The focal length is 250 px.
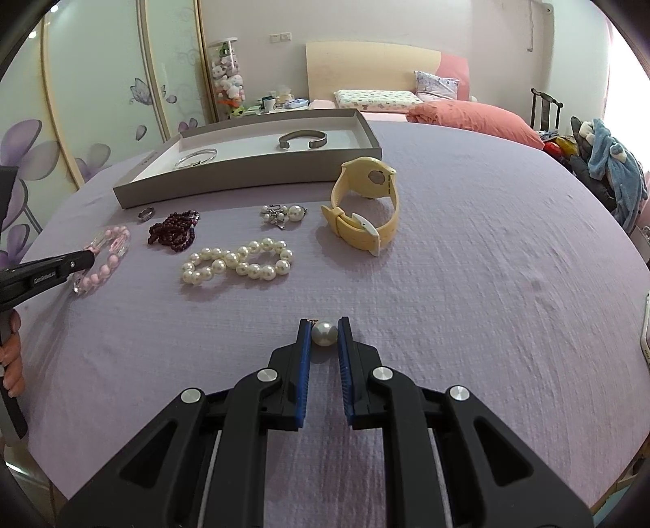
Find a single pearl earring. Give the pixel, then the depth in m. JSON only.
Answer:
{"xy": [323, 334], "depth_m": 0.120}

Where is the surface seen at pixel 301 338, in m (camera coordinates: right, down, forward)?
(-0.010, 0.031, 0.102)

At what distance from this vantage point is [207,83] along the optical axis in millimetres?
1575

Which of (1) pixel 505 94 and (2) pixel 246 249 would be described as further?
(1) pixel 505 94

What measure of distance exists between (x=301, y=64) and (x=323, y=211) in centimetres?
219.1

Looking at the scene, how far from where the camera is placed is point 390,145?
12.27 inches

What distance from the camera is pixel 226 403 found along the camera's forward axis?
0.067 metres

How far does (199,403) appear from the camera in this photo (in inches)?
2.37

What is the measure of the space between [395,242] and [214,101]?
91.76 inches

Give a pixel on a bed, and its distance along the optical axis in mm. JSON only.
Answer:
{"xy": [447, 110], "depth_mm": 927}

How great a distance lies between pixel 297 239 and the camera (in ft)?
0.599

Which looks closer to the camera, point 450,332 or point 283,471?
point 283,471

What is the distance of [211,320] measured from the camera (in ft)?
0.448

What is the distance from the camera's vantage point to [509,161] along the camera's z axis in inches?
11.73

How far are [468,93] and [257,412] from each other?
103.57 inches

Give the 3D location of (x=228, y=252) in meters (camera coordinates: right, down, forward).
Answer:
(-0.067, -0.008, 0.167)

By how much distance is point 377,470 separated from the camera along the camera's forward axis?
7.9 cm

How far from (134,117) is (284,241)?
57.41 inches

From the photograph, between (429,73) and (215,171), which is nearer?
(215,171)
